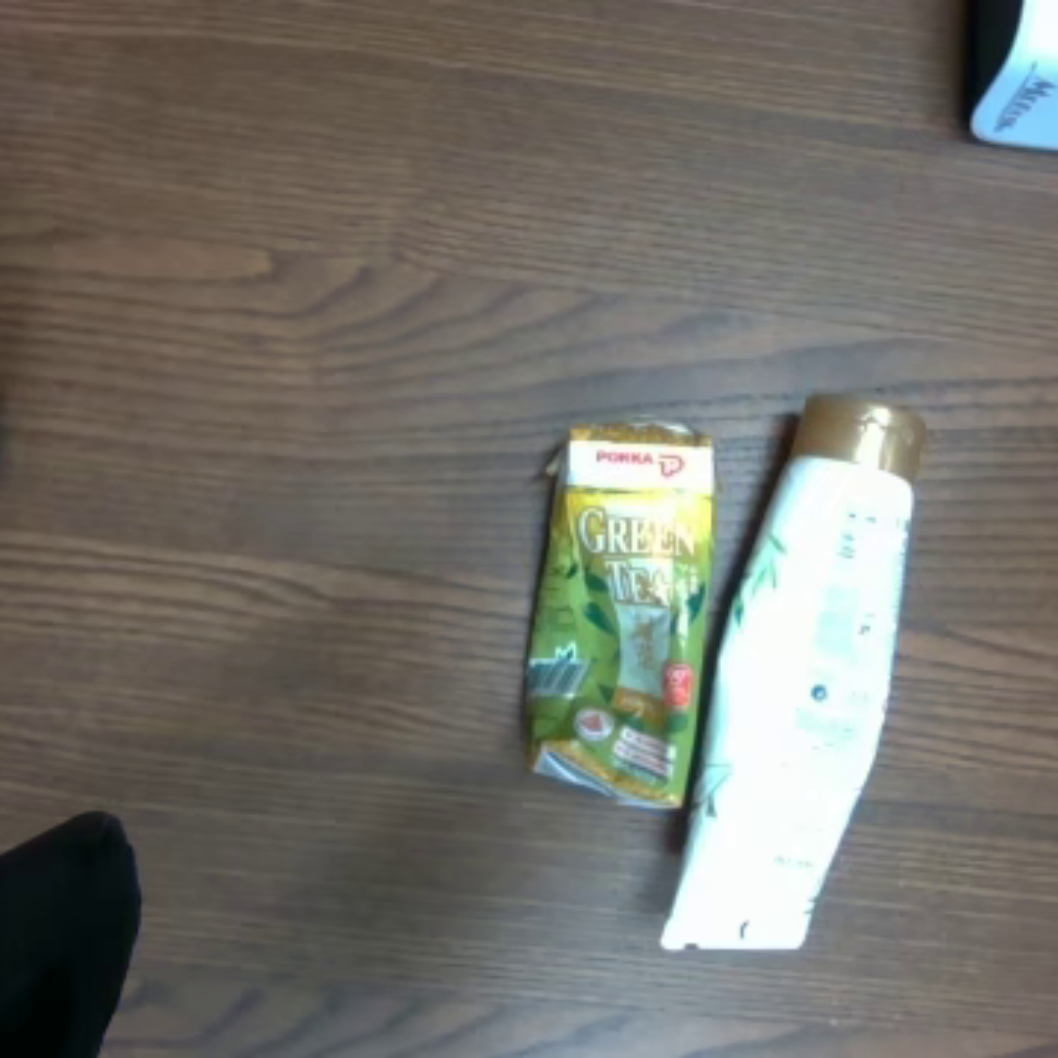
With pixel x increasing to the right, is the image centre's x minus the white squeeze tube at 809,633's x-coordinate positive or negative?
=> Negative
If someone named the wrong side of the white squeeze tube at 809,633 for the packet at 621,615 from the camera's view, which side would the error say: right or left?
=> Right
